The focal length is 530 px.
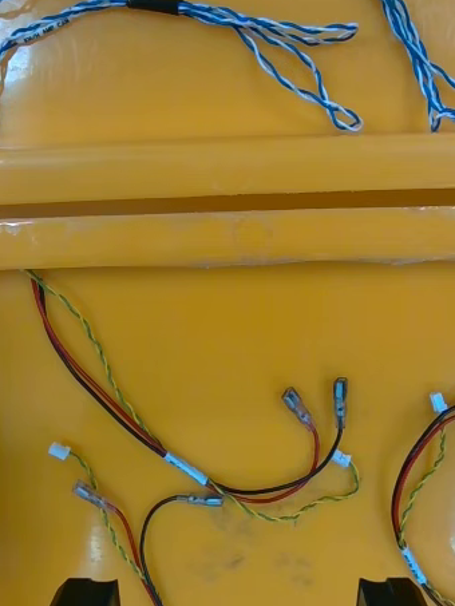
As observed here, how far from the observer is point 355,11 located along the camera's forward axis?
20.0 cm

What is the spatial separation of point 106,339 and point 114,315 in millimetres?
12

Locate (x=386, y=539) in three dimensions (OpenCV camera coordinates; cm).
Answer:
(7.8, 11.7, 25.1)

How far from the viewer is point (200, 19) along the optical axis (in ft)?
0.661

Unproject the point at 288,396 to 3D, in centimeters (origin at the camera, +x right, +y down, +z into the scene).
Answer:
(2.7, 4.2, 23.2)

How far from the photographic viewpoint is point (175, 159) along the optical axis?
15.5 cm

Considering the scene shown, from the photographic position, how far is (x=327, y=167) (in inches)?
6.01

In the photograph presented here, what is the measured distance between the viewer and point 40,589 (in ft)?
0.873

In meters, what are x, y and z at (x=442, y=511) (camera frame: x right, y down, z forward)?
(0.104, 0.101, 0.246)

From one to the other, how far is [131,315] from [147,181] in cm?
8.7

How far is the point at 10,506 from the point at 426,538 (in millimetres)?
206

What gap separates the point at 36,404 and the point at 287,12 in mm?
194

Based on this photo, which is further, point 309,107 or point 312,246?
point 309,107

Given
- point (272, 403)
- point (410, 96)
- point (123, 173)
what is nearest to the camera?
point (123, 173)

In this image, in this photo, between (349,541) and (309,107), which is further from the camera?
(349,541)

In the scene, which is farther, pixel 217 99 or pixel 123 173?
pixel 217 99

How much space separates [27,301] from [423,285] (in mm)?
170

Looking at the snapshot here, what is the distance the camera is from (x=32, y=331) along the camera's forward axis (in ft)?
0.768

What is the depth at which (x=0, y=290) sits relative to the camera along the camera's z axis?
23.1 cm

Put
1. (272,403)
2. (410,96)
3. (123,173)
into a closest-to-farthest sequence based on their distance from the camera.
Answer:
(123,173) → (410,96) → (272,403)

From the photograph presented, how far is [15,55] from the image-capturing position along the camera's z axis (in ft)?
0.685

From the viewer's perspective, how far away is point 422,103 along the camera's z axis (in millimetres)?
206

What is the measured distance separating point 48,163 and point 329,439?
16.5cm
